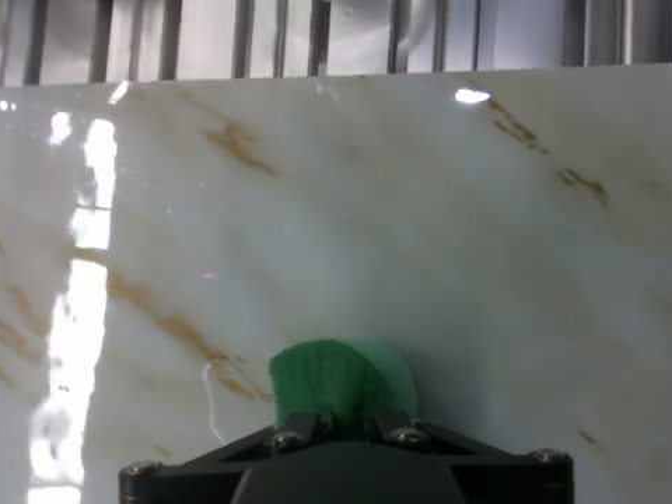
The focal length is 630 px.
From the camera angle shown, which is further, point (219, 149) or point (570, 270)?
point (219, 149)

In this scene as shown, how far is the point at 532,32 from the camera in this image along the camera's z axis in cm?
28.8

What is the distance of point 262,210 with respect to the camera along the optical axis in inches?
12.14

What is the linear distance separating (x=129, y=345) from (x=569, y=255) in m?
0.21

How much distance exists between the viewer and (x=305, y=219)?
0.30 meters

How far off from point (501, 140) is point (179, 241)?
6.41 inches

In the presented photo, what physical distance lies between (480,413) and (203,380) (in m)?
0.13

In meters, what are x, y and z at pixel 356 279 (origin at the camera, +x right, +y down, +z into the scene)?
(0.010, 0.013, 0.295)

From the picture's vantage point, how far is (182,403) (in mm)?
311

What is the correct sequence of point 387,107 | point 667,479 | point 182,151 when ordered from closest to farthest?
point 667,479, point 387,107, point 182,151

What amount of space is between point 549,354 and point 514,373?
0.02m

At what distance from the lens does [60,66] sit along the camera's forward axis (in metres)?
0.34

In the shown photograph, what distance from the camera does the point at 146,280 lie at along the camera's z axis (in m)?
0.32

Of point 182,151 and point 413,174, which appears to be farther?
point 182,151

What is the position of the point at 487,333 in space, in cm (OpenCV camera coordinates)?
(6.7, 3.6, 27.9)

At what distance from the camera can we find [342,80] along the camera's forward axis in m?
0.30

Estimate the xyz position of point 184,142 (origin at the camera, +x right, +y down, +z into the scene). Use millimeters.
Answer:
(-76, -55, 321)

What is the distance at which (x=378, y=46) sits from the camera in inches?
11.97

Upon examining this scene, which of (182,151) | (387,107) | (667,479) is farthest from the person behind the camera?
(182,151)

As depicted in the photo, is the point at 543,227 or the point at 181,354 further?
the point at 181,354

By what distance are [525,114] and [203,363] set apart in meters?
0.19

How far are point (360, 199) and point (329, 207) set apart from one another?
0.01 meters

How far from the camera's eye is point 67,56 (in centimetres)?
34.2
